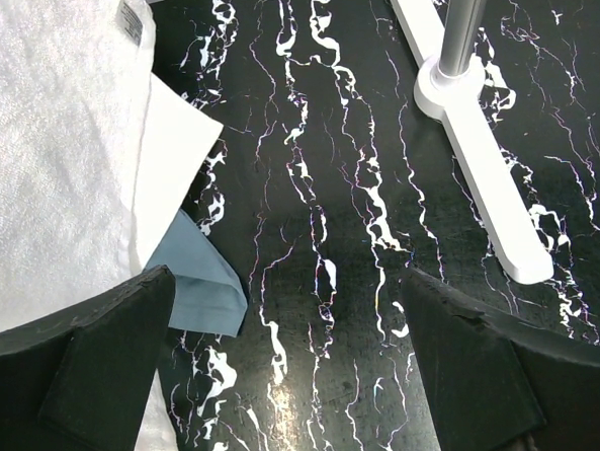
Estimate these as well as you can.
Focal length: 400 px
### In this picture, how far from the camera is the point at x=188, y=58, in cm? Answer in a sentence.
The range from the camera to the point at x=188, y=58 is 42.7cm.

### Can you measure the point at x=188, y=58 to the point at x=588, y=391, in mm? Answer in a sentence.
The actual distance between the point at x=188, y=58 and the point at x=588, y=391 is close to 454mm.

